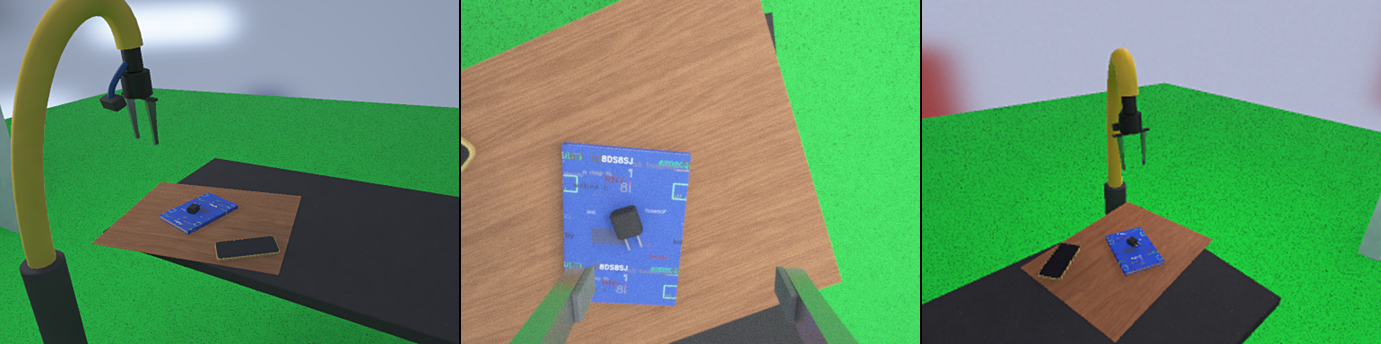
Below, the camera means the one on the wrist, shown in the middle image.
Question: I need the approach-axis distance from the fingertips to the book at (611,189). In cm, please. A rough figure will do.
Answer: The gripper's remaining advance to be level with the book at (611,189) is 21 cm.

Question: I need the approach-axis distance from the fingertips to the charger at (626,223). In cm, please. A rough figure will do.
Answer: The gripper's remaining advance to be level with the charger at (626,223) is 20 cm.

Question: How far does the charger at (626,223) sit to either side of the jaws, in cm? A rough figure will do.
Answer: Laterally, the charger at (626,223) lies away from the gripper tips by 6 cm left.

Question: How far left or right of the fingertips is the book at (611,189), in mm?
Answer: The lateral shift required before the jaws line up with the book at (611,189) is 73 mm left.

